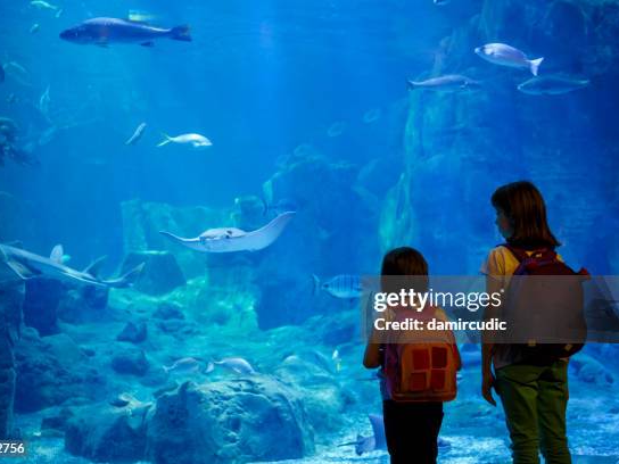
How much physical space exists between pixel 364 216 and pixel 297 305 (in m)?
3.71

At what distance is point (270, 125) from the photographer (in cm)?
4233

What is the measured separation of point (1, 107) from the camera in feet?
108

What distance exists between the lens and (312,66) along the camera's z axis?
2881cm

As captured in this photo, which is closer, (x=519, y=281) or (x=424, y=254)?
(x=519, y=281)

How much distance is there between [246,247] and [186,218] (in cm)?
1644

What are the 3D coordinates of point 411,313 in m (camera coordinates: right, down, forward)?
(0.47, 0.38, 2.21)

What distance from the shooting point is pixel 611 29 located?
905cm

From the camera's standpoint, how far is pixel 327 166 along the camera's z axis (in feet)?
47.8

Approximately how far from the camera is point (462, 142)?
1104cm

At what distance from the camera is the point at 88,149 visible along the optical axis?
28.0 m

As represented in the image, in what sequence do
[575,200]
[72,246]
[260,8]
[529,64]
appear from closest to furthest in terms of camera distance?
[529,64] → [575,200] → [260,8] → [72,246]

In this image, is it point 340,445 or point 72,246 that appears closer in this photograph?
point 340,445

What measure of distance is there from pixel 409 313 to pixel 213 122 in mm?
38711

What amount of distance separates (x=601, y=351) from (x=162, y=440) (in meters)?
8.09

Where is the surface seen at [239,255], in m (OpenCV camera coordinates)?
(-2.16, 0.72, 14.46)

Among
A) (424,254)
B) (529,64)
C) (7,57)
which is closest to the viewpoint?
(529,64)

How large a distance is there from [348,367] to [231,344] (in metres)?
3.68

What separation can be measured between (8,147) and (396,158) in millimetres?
14686

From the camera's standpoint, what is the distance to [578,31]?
941cm

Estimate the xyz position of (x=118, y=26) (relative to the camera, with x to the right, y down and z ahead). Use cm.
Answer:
(-228, -245, 557)

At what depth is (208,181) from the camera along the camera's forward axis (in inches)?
1484

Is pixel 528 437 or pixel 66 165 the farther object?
pixel 66 165
